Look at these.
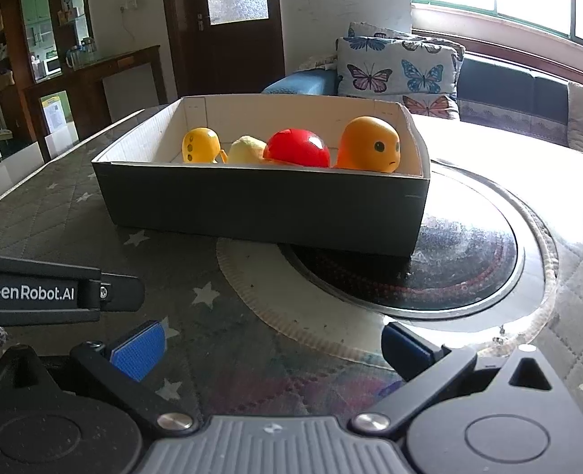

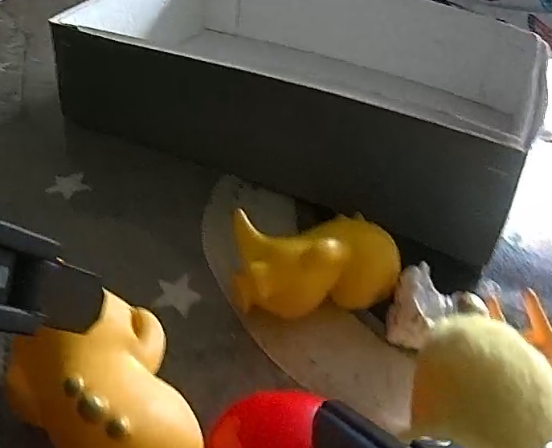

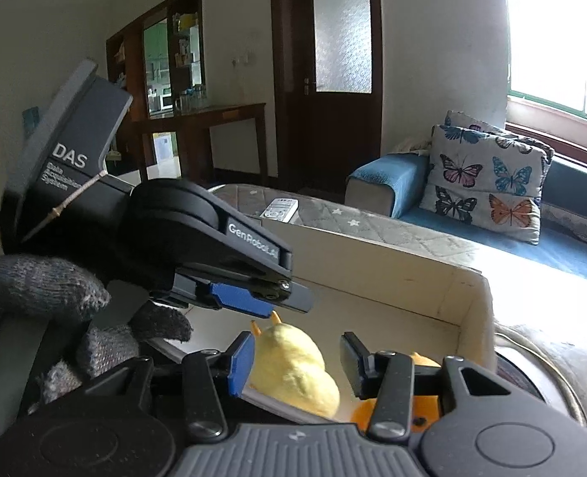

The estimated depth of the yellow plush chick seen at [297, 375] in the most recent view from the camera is 17.0 centimetres.
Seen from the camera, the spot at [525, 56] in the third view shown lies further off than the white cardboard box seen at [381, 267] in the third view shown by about 124.2 centimetres.
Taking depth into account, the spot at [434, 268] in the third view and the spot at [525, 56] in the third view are 250.5 centimetres apart.
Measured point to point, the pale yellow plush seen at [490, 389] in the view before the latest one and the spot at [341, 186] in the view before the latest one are 15.8 centimetres apart.
